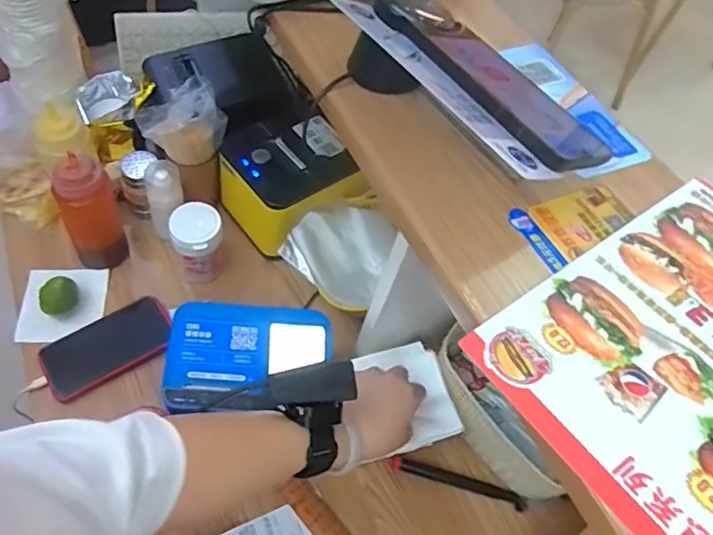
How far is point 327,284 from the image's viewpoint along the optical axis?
70.1 cm

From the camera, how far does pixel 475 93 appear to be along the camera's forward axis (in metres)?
0.446

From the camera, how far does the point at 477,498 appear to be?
0.620 metres

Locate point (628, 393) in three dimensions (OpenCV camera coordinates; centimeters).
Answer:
(16.9, 8.0, 38.8)

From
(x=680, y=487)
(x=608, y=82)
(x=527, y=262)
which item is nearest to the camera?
(x=680, y=487)

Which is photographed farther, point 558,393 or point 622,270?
point 622,270

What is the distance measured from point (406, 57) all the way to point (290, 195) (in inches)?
11.64

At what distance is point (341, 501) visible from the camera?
1.947 feet

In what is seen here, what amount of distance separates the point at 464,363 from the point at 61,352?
480mm

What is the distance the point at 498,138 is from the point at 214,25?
0.752 meters

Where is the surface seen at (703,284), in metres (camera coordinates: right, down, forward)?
(0.247, 0.012, 0.449)

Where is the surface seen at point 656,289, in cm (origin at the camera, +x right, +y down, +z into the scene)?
(21.0, 1.5, 43.8)

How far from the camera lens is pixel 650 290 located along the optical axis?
43.8 cm

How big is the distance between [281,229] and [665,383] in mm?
431

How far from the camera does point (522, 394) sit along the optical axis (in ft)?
1.234

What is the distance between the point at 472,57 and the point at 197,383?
1.296 feet

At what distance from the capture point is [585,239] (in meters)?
0.459

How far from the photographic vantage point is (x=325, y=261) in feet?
2.307

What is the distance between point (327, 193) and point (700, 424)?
45.3 cm

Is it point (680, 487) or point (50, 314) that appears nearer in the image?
point (680, 487)

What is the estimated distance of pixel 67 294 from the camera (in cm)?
65.1

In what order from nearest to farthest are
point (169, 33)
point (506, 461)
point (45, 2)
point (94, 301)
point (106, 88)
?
point (506, 461), point (94, 301), point (45, 2), point (106, 88), point (169, 33)

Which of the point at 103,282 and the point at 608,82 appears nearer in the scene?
the point at 103,282
